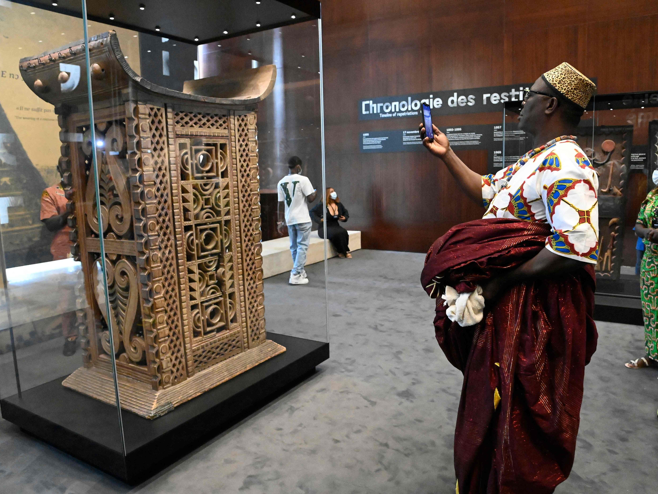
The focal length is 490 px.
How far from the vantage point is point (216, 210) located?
2795 millimetres

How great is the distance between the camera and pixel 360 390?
3141 mm

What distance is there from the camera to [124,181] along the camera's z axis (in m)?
2.32

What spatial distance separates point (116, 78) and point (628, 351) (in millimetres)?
3870

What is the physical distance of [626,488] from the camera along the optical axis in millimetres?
2129

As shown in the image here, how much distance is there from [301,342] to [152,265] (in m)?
1.33

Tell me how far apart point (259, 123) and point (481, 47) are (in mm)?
5254

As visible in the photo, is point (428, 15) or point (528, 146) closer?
point (528, 146)

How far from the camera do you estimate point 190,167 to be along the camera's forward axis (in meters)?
2.60

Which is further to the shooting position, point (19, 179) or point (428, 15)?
point (428, 15)

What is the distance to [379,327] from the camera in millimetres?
4442

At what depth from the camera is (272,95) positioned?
3.12 meters

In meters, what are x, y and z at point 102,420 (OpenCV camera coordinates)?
(-1.06, 0.82, 2.31)

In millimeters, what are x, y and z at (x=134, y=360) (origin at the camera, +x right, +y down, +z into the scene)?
(-1002, 585, 2525)

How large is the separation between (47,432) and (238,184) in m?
1.61

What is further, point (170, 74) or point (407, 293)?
point (407, 293)

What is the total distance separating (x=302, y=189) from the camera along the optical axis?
134 inches

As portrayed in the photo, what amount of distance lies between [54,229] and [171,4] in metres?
1.38

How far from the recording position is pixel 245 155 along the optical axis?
2943 mm

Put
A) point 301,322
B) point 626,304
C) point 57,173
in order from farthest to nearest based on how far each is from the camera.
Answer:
point 626,304
point 301,322
point 57,173

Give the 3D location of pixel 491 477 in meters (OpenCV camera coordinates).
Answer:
(0.53, 0.74, 1.59)

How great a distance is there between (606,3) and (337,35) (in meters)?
3.98

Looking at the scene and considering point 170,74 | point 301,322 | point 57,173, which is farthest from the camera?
point 301,322
